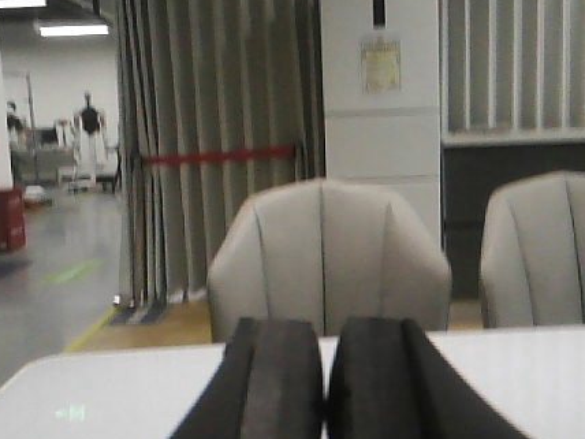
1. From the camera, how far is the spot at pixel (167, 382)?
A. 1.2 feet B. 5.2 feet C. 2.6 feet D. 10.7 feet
C
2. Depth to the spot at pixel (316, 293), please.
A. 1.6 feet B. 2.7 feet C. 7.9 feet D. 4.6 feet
D
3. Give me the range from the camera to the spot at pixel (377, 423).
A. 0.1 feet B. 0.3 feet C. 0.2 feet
B
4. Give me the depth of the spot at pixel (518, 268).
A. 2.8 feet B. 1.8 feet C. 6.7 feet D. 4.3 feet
D
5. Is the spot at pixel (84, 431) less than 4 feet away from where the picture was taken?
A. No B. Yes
B
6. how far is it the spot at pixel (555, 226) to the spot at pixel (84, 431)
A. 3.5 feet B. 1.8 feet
A
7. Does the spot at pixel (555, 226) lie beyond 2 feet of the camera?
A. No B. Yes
B
